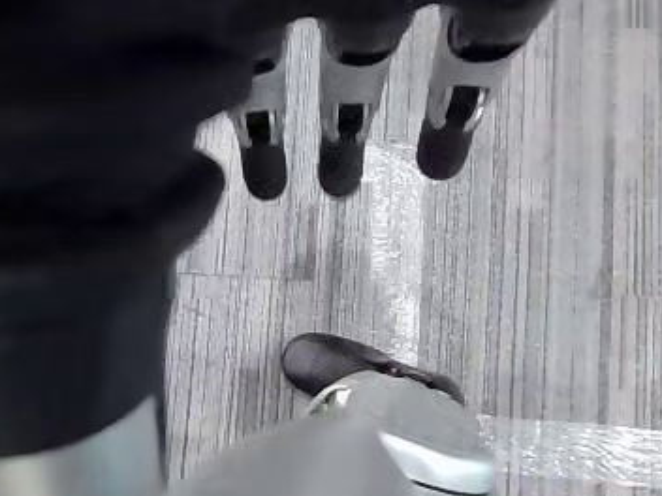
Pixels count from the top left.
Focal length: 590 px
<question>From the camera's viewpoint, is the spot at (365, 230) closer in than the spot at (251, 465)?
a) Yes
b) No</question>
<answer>b) No</answer>
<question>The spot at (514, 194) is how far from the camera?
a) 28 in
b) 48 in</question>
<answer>a) 28 in</answer>
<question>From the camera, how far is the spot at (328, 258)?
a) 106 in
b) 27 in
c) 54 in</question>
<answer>b) 27 in</answer>
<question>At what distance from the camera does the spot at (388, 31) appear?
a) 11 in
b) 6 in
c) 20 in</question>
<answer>b) 6 in</answer>
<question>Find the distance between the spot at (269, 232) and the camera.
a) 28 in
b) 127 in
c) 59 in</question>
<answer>a) 28 in</answer>
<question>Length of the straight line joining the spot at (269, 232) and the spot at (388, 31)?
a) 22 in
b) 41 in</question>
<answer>a) 22 in</answer>
